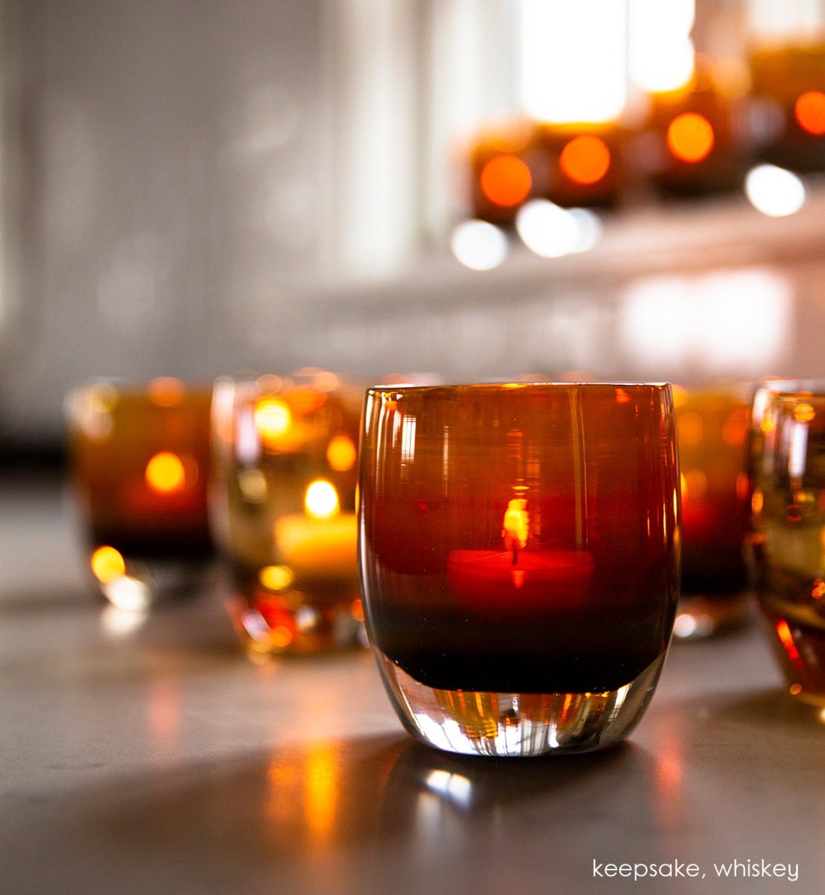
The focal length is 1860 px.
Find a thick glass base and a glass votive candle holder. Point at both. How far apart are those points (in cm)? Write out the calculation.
Thick glass base: at (517, 714), depth ≈ 47.0 cm
Glass votive candle holder: at (520, 560), depth ≈ 46.5 cm
Offset in the image plane ≈ 3.9 cm
Depth offset = 47.0 − 46.5 = 0.5 cm
Straight-line distance = √(offset in the image plane² + depth offset²) = √(3.9² + 0.5²) = 3.9 cm
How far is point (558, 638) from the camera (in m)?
0.465
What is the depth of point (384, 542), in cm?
48.6
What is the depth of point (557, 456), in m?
0.466
